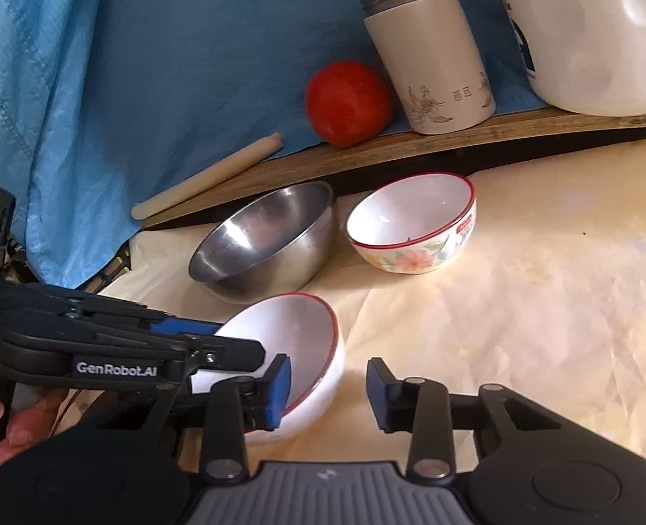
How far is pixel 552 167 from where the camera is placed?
19.9 cm

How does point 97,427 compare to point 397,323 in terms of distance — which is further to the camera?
point 397,323

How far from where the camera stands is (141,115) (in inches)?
14.78

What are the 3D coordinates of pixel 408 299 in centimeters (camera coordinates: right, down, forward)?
(5.0, 2.2, 20.3)

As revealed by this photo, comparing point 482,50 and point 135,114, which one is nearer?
point 482,50

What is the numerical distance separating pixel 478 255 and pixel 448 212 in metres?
0.036

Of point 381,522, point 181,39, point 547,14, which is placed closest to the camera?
point 381,522

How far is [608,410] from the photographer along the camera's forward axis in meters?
0.094

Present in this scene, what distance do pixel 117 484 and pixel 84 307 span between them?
0.146 m

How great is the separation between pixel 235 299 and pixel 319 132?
0.142 metres

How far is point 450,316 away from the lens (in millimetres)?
177

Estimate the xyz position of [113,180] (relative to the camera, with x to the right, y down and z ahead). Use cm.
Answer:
(-28.2, -11.4, 40.7)

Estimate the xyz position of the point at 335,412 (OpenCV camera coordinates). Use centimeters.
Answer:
(0.6, 7.2, 15.9)

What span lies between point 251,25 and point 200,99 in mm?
111

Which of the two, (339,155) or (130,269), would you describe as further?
(130,269)

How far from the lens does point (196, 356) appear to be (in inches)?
5.85

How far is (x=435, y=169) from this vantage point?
0.258m

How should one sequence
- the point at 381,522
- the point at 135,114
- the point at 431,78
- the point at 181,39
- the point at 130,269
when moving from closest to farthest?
the point at 381,522 < the point at 431,78 < the point at 181,39 < the point at 135,114 < the point at 130,269

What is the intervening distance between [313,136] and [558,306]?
0.835ft

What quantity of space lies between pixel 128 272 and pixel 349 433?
1.422ft

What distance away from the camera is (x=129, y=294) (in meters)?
0.412

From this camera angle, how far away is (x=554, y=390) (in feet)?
0.377

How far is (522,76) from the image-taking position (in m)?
0.199
